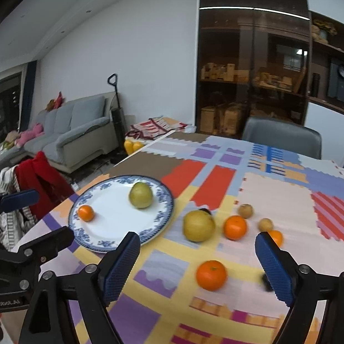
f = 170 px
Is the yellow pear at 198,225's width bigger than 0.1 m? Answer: Nope
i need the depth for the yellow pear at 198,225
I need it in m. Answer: 0.236 m
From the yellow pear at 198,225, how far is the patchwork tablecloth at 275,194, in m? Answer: 0.223 m
